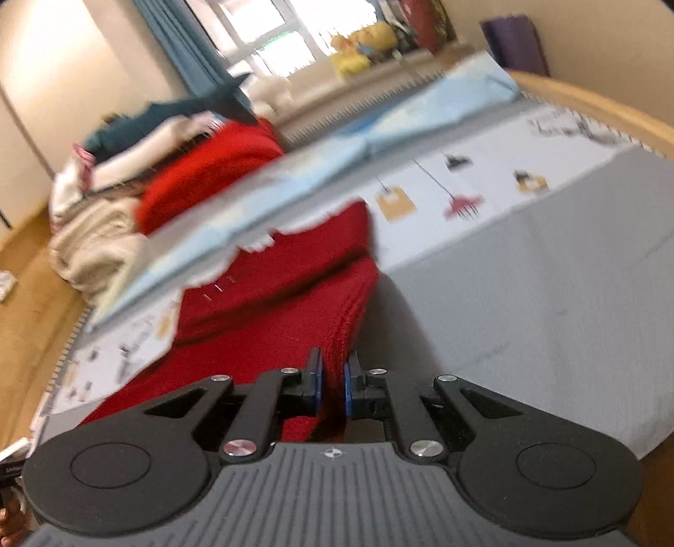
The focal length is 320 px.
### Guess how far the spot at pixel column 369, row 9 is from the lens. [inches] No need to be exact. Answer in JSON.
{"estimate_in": 61}

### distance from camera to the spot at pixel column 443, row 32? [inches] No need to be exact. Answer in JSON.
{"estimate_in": 43}

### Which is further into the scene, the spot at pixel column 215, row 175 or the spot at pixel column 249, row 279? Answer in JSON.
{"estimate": "spot at pixel column 215, row 175"}

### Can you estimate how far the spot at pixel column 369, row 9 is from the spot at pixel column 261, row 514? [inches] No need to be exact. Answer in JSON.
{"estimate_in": 92}

